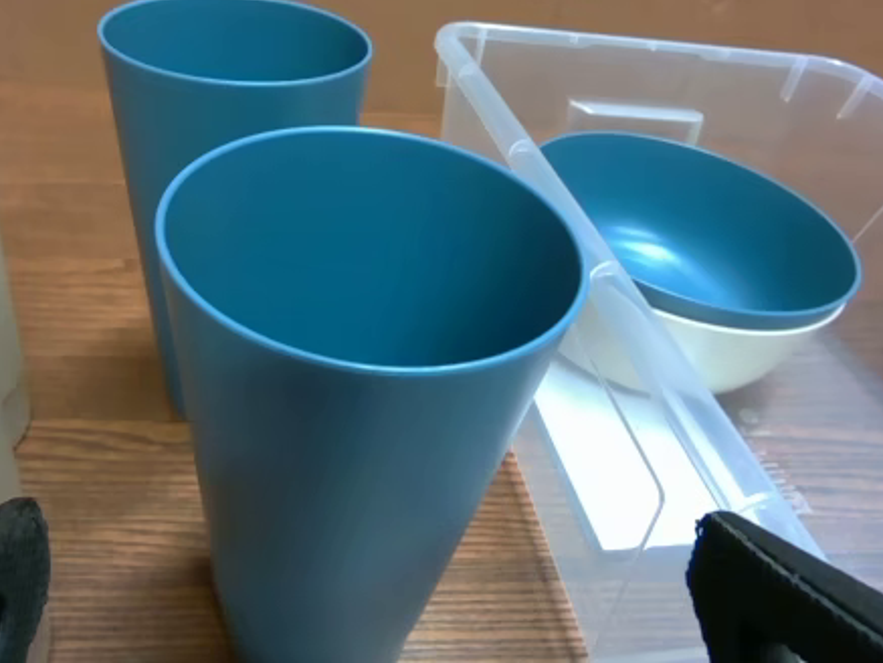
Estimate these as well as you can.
1. Does dragging the blue bowl at [738, 257] leftward take it away from the middle of the image?
(A) no
(B) yes
(A)
2. To get rid of the part of the blue bowl at [738, 257] with a single half-width crop, which side should I cut away, left or right?
(A) left
(B) right
(B)
3. Between the container at [831, 451] and the image centre, which has the larger pixel x-coordinate, the centre or the object?
(A) the centre
(B) the object
(B)
